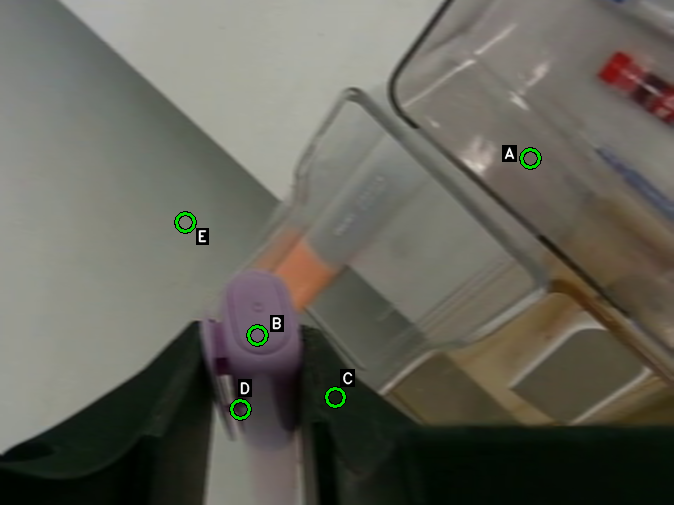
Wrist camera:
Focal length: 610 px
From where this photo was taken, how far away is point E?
36.9 centimeters
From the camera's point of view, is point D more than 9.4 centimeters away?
Yes
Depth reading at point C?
9.7 centimeters
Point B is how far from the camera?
12.9 centimeters
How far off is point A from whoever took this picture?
22.2 centimeters
